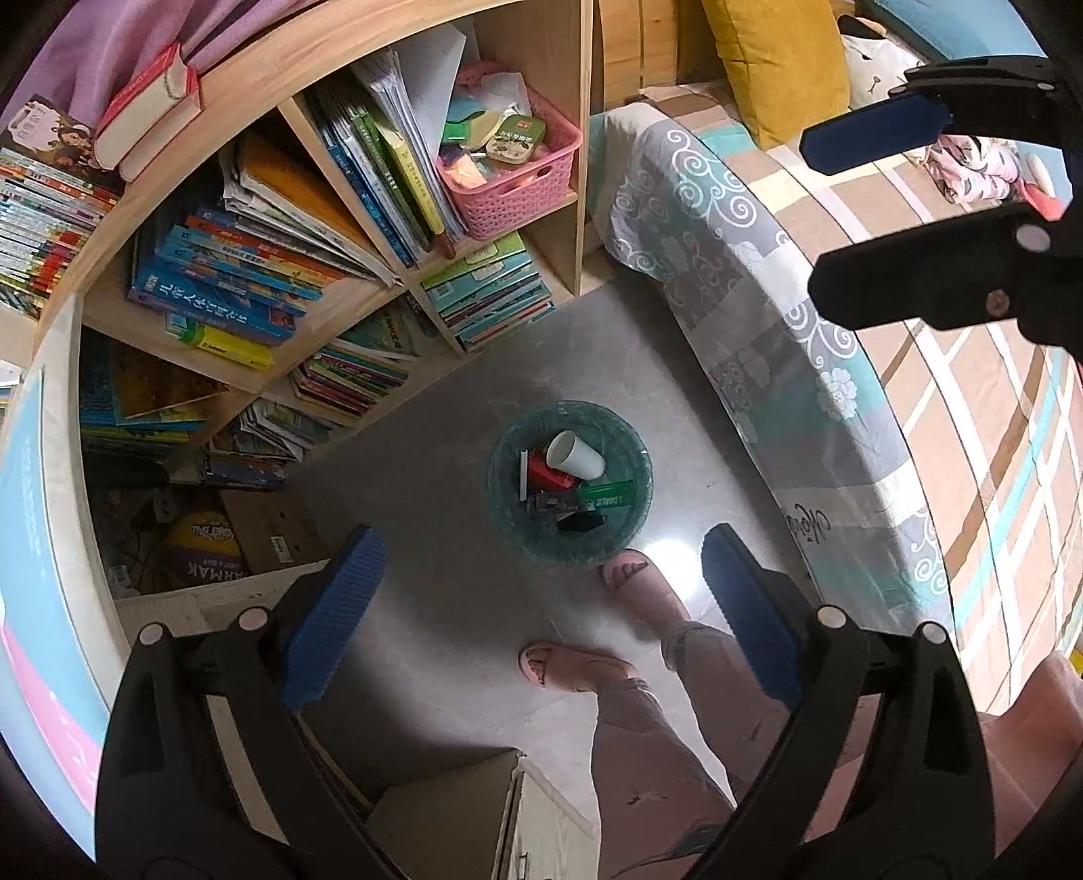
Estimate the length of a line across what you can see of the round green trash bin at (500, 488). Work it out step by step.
True size ≈ 24.6 cm
Opposite edges: (486, 477), (652, 489)
Size in pixels = √((652 − 486)² + (489 − 477)²) = 166 px
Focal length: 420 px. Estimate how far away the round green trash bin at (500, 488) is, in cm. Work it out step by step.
Depth = focal length × true size ÷ size in pixels = 420 × 24.6 ÷ 166 = 62.2 cm
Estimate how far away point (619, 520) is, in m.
0.648
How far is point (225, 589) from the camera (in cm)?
34.8
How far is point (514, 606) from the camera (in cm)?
82.3
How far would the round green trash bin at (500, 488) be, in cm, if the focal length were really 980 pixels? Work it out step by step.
Depth = focal length × true size ÷ size in pixels = 980 × 24.6 ÷ 166 = 145.2 cm
